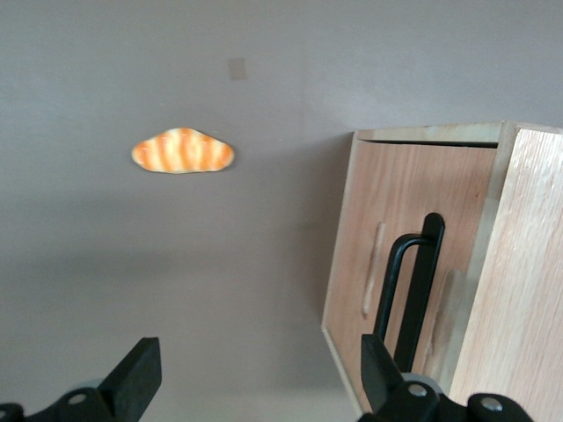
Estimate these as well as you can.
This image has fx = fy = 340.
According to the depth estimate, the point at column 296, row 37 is 485 millimeters from the camera.
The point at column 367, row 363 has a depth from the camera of 136 millimeters.
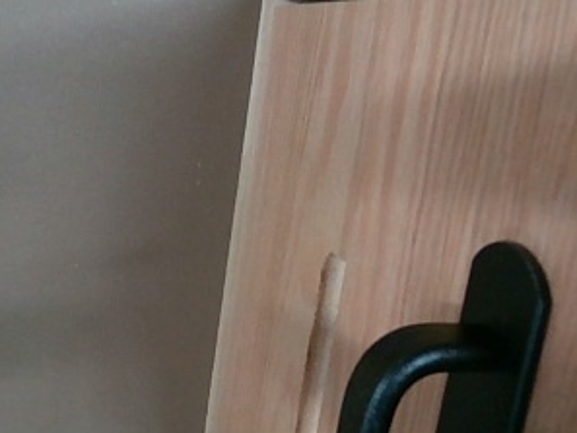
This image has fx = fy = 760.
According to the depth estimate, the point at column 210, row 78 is 400 millimeters from the camera.
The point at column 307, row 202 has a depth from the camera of 310 millimeters.
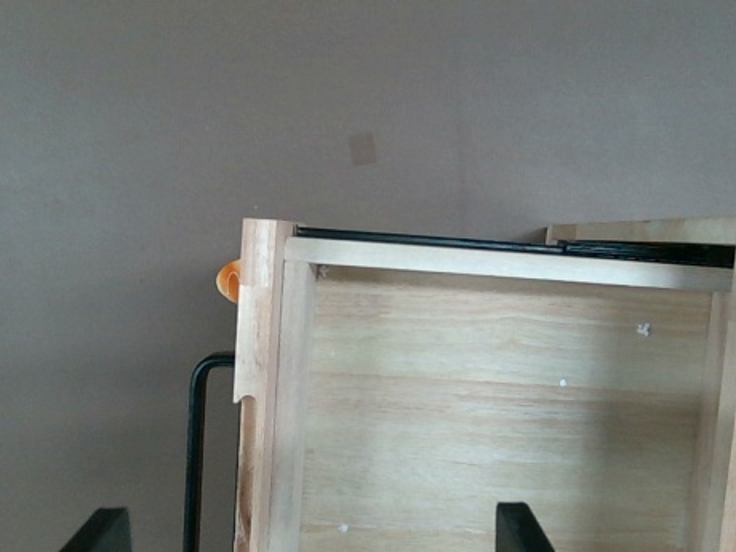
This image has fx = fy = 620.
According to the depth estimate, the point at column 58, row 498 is 626 millimeters from the camera.
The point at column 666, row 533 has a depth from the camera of 416 millimeters.
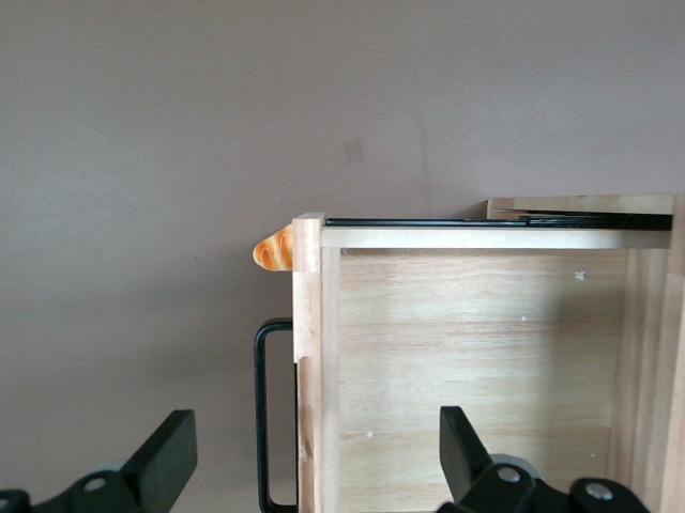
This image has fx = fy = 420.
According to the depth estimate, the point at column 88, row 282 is 562 millimeters from the camera.
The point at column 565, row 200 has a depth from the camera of 375 millimeters.
